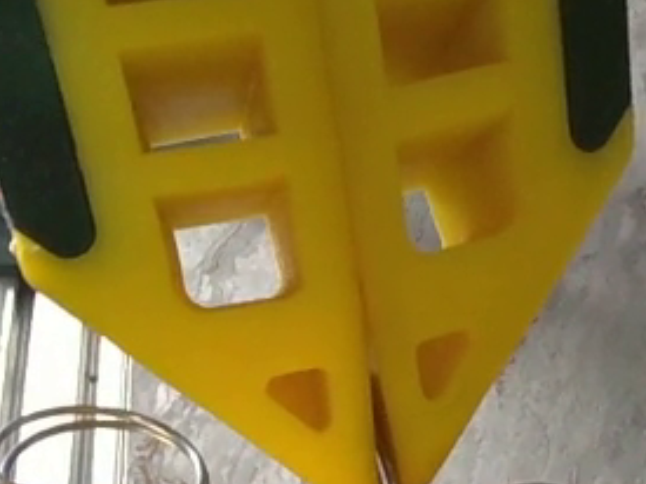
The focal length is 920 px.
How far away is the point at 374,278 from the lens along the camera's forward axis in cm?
7.5

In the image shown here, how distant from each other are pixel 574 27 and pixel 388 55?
15mm

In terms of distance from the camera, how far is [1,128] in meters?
0.067

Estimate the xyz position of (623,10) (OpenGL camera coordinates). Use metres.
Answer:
(0.024, 0.019, -0.072)

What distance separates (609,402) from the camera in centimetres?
42.4

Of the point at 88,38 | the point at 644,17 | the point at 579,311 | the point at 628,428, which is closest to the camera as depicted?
the point at 88,38

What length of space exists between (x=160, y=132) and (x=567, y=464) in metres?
0.363

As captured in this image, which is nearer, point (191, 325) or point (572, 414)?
point (191, 325)

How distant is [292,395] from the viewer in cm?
7.8

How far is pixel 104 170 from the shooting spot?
6.8 cm

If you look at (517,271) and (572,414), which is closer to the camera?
(517,271)

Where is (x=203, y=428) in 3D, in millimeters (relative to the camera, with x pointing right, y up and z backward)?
(-50, -79, -395)

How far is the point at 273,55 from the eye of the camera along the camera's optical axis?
2.69 inches

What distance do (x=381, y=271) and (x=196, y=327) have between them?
1.5 cm

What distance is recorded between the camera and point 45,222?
69mm

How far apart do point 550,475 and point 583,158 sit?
35.5 cm

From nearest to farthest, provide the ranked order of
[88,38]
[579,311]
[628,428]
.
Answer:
[88,38] < [628,428] < [579,311]

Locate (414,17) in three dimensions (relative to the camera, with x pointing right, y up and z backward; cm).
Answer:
(0.7, 1.8, -7.3)

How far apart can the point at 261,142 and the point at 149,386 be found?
0.347 m

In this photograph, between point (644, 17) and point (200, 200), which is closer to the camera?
point (200, 200)

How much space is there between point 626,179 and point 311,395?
1.479ft

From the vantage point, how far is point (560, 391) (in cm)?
42.4

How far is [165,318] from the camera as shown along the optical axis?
2.84 inches
